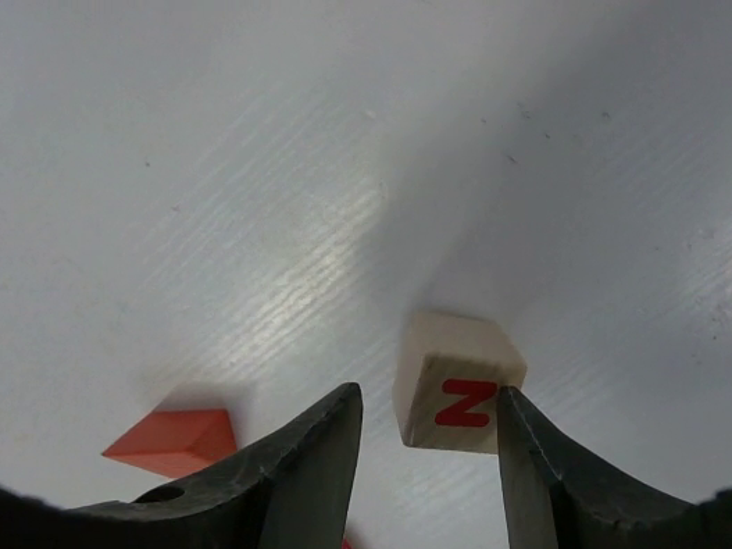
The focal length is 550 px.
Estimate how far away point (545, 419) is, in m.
0.116
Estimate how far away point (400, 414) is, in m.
0.160
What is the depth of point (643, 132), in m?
0.154
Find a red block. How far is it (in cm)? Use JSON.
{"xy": [172, 445], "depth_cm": 17.2}
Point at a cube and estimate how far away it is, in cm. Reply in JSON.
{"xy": [456, 360], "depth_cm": 14.7}
